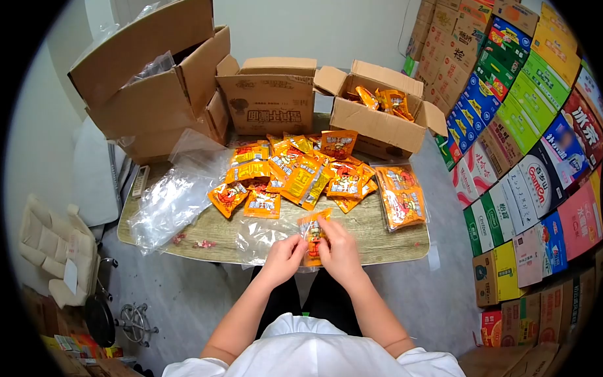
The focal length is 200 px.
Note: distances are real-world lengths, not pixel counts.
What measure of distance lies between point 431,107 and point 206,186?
2.343 ft

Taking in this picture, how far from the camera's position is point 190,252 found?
17.80 inches

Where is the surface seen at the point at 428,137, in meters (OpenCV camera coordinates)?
(1.253, -0.519, 1.659)

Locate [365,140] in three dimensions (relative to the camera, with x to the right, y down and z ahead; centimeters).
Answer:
(19.7, -15.1, 59.1)

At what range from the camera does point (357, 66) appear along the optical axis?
558 millimetres

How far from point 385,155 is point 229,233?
1.632 ft

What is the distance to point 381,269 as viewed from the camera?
1065 mm

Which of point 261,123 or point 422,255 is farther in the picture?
point 261,123

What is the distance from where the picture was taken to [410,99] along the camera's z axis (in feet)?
1.733

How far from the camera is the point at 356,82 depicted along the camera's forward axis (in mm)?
563

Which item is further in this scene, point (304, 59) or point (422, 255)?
point (304, 59)

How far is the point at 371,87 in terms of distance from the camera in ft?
1.813

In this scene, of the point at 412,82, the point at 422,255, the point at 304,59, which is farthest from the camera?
the point at 304,59

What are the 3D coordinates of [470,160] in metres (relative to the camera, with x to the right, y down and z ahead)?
(1.382, -0.244, 1.204)

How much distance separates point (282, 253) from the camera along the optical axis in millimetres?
363

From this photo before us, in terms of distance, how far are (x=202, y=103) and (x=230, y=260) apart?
15.60 inches

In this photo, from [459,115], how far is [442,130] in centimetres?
138.3

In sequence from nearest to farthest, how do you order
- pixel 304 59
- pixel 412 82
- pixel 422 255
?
pixel 422 255, pixel 412 82, pixel 304 59

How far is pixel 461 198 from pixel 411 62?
173.9cm

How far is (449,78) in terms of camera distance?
50.85 inches

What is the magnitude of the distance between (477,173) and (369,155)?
4.118 ft

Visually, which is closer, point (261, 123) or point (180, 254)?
point (180, 254)

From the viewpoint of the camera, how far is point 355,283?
12.55 inches
